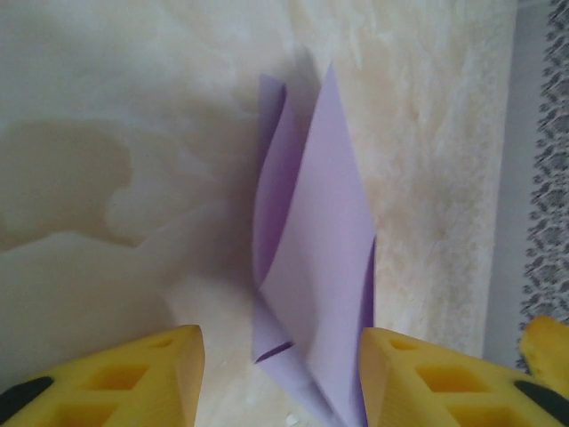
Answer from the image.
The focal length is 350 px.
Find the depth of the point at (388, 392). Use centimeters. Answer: 7.1 cm
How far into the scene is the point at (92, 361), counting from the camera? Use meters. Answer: 0.072 m
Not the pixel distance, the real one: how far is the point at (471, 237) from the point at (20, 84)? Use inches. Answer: 16.8 in
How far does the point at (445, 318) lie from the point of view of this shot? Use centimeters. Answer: 33.0 cm
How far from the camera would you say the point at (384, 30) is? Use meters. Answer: 0.185 m
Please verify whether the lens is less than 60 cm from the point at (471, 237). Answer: Yes
